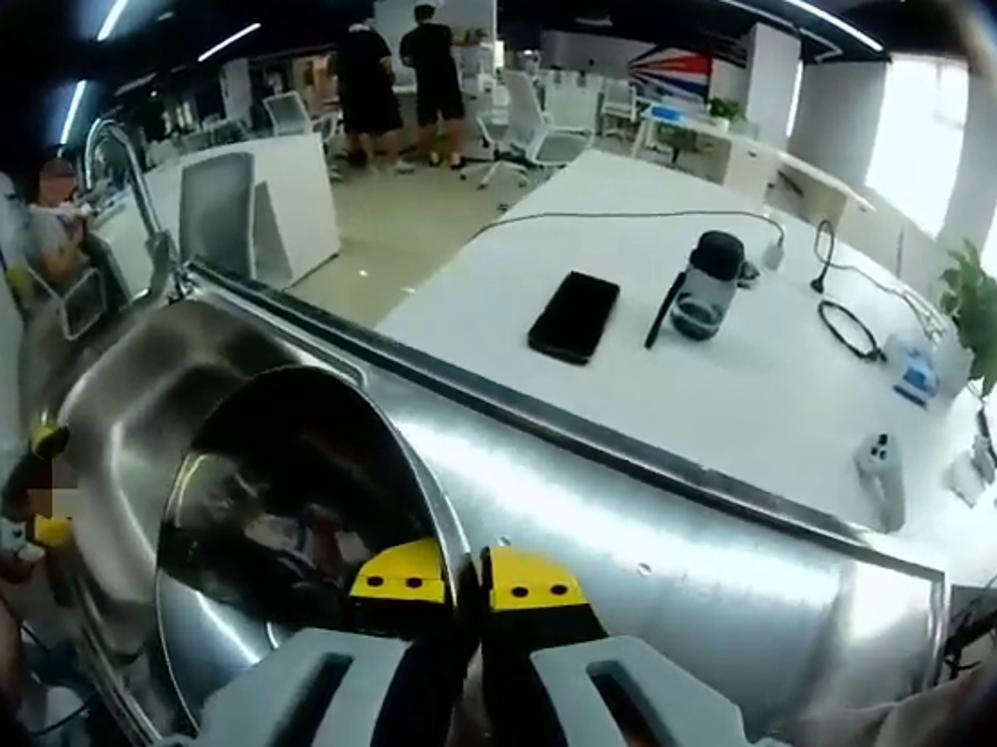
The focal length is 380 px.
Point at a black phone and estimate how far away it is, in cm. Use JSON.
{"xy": [570, 325], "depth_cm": 43.2}
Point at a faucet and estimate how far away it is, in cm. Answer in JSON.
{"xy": [158, 245], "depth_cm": 37.5}
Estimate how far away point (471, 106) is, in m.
2.864
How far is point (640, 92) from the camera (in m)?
3.596
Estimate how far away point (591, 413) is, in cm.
35.1
